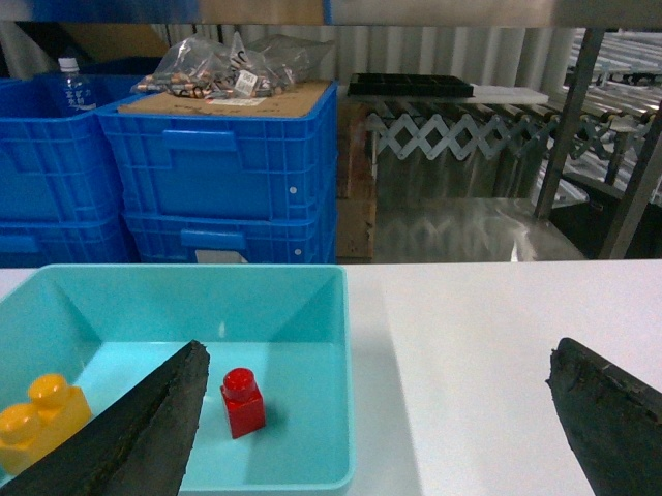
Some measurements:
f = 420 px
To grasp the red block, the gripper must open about 3.1 centimeters.
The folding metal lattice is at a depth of 151.6 centimeters.
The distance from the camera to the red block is 35.4 centimeters.
